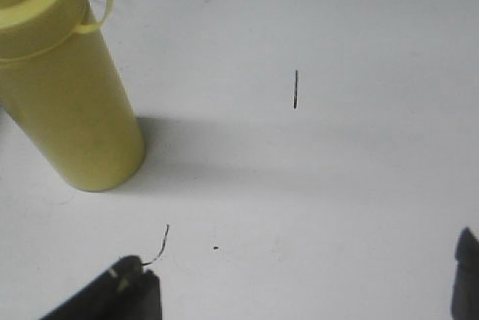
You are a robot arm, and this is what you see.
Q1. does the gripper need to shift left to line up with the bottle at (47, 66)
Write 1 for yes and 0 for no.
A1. 1

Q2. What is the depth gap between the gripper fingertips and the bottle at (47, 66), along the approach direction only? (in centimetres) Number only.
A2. 13.0

